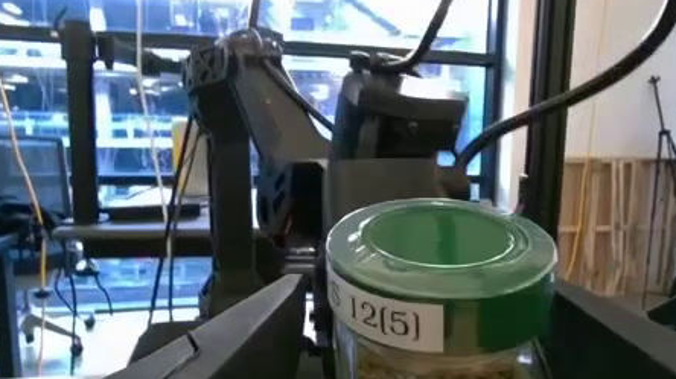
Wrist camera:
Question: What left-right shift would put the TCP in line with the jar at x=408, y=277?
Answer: Left 4 millimeters.

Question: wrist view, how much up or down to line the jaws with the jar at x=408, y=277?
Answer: Up 13 millimeters.

